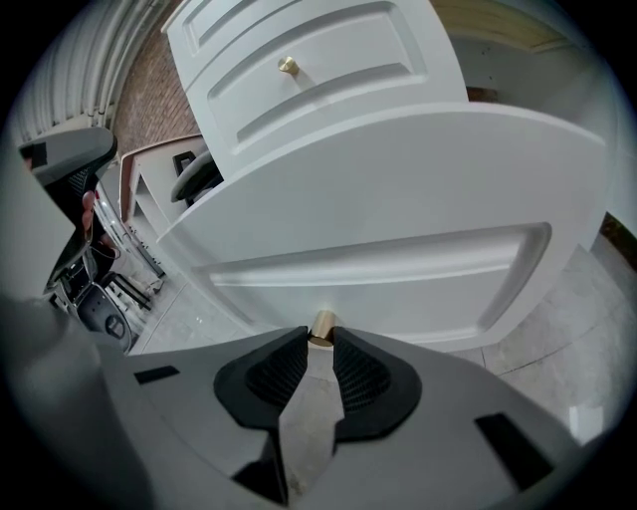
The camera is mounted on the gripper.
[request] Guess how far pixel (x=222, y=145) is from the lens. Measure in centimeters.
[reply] ~19.2 centimeters
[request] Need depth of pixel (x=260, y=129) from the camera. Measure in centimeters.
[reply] ~16.9 centimeters
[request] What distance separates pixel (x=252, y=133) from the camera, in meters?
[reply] ~0.174 meters
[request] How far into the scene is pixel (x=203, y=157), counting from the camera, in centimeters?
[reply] ~30.8 centimeters
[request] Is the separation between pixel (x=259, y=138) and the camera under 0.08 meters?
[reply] no
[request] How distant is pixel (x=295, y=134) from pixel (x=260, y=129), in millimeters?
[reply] ~56 millimeters
